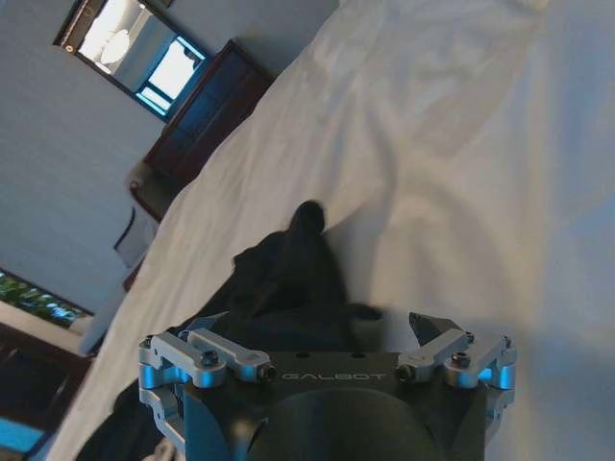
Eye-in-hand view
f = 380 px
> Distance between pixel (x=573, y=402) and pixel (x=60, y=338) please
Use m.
Somewhere around 5.558 metres.
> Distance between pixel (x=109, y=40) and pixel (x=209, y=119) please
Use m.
Somewhere around 1.044 metres.
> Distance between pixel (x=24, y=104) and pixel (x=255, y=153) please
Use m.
Somewhere around 3.287 metres.
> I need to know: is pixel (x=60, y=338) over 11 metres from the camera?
No
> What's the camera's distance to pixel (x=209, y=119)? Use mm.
Roughly 2881 millimetres.
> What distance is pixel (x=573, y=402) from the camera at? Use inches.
Pixel (x=573, y=402) sits about 6.0 inches away.
